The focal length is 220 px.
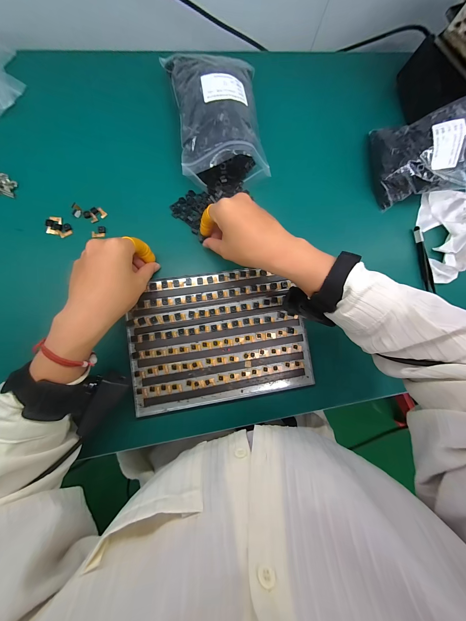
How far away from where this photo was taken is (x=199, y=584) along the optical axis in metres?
0.147

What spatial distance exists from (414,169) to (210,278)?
34.0cm

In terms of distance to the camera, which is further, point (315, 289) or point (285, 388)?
point (285, 388)

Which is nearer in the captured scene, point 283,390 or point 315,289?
point 315,289

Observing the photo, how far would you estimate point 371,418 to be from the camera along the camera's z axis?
0.457 metres

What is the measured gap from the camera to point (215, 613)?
14.0cm

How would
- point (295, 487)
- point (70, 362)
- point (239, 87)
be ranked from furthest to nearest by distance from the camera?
point (239, 87)
point (70, 362)
point (295, 487)

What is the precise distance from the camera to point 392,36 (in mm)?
402

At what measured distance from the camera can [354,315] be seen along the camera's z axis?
0.743 feet

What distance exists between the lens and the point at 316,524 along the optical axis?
0.168m

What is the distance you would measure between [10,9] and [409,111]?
2.248ft

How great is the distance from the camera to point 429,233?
0.375 m

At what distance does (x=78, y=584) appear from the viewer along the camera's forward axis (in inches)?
6.27

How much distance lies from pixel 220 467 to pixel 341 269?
0.753ft

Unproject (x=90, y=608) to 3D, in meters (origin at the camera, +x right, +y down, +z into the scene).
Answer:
(-0.098, 0.205, 0.154)

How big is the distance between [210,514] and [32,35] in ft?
2.311

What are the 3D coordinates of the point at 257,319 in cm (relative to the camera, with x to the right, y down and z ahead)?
(3.6, 1.3, 32.6)

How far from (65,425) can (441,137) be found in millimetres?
598

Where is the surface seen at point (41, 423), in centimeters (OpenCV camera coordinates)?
(-18.4, 10.9, 21.4)

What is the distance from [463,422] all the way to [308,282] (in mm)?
166

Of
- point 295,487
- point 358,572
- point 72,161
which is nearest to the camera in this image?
point 358,572

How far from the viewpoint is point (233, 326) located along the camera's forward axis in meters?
0.322
